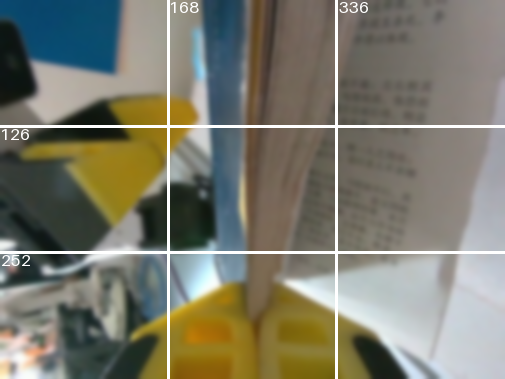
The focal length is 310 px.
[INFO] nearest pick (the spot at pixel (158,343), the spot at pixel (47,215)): the spot at pixel (158,343)
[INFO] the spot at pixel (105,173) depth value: 0.137 m
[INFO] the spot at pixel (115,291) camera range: 1.185 m
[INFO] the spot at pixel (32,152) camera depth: 0.142 m
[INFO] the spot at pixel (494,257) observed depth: 0.223 m
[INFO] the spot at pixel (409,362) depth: 0.274 m
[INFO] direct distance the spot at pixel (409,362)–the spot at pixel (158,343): 0.294 m
